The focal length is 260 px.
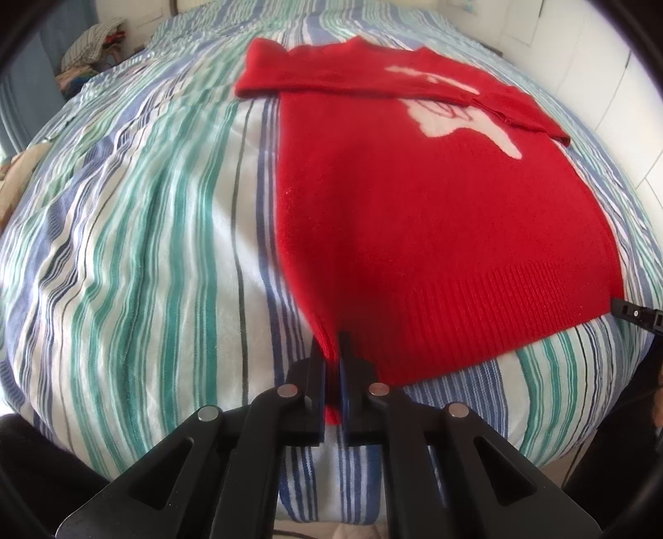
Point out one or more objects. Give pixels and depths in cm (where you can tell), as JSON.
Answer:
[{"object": "small red knit sweater", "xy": [414, 198], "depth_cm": 13.7}, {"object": "white wall", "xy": [601, 83]}, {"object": "bed cover", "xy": [145, 248], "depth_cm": 11.7}]

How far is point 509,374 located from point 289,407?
0.336 feet

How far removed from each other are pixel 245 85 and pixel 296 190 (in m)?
0.16

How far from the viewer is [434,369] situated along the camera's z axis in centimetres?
9.9

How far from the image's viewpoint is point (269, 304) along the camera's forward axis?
0.356ft

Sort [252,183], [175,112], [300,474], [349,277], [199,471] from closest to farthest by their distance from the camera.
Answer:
[199,471] → [300,474] → [349,277] → [252,183] → [175,112]

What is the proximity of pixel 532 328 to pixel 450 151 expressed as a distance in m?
0.14

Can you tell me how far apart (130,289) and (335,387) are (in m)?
0.12

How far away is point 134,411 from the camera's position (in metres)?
0.08

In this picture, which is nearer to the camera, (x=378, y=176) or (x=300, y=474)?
(x=300, y=474)

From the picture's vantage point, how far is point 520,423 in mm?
82

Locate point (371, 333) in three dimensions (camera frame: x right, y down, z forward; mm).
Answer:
(19, 26, 106)

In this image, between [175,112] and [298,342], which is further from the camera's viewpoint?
[175,112]

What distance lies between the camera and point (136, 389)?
8.4cm

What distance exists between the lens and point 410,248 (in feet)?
0.40

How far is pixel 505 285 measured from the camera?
0.11 m

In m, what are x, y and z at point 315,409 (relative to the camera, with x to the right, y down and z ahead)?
(-0.004, 0.044, 0.073)

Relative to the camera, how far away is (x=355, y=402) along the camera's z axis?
0.07 meters
